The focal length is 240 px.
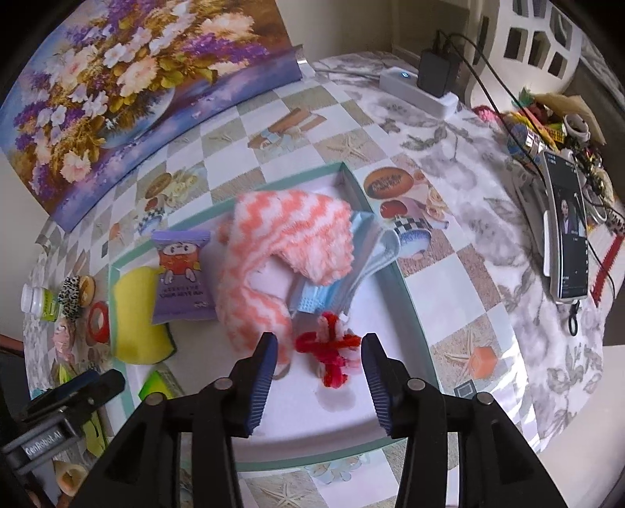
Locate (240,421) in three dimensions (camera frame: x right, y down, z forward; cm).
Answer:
(-2.4, 4.6, 6.2)

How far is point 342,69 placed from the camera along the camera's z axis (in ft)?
0.99

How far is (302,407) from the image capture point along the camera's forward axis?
0.568ft

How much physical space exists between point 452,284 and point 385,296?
63 millimetres

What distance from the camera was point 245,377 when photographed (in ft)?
0.26

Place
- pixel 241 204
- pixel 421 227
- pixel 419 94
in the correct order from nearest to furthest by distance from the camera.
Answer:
pixel 241 204 < pixel 421 227 < pixel 419 94

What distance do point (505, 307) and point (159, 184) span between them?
1.463 ft

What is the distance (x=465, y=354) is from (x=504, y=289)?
0.07m

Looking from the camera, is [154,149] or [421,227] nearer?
[421,227]

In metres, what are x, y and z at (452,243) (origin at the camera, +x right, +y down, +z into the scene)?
(0.125, -0.030, 0.195)

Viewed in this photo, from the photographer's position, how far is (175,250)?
0.624ft

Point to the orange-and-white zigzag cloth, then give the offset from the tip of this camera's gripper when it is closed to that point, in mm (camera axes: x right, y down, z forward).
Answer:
(263, 224), offset (-32, -66, 7)

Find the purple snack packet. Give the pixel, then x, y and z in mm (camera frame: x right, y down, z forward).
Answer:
(181, 279), at (-117, 4, 185)

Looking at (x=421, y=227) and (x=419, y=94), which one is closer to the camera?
(x=421, y=227)

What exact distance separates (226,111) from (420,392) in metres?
0.42

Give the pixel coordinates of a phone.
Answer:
(566,231)

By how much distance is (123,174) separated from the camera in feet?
1.00

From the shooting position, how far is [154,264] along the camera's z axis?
0.753 ft

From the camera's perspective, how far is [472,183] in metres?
0.21

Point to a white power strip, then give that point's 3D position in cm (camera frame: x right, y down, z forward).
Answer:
[418,91], at (13.7, -24.9, 23.2)

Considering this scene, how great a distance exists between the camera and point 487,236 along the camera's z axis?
0.19 m
